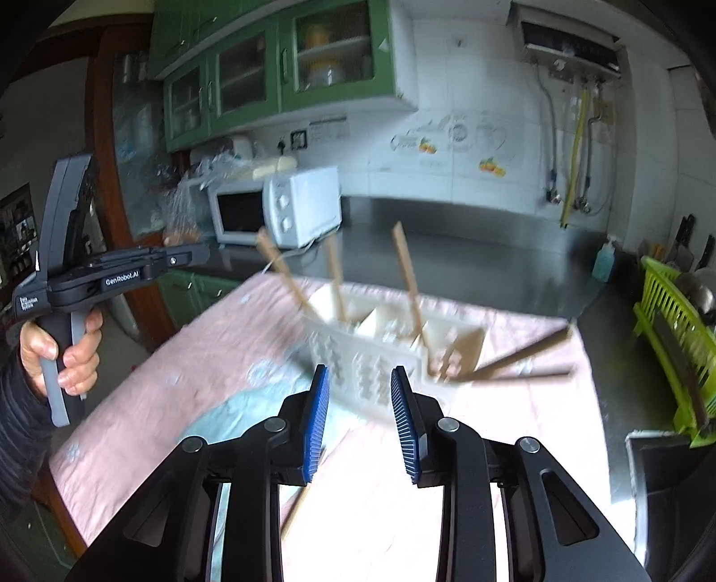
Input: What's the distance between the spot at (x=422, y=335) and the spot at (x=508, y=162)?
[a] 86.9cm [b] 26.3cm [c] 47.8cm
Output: [a]
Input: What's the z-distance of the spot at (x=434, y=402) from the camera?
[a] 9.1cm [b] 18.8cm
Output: [a]
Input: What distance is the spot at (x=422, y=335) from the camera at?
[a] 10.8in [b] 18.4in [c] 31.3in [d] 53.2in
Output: [a]
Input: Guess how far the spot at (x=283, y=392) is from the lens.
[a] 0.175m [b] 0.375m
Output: [b]
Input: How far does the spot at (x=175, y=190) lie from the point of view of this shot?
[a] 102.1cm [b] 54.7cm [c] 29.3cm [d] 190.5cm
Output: [a]
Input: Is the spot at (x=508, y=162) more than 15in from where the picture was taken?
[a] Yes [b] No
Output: [a]
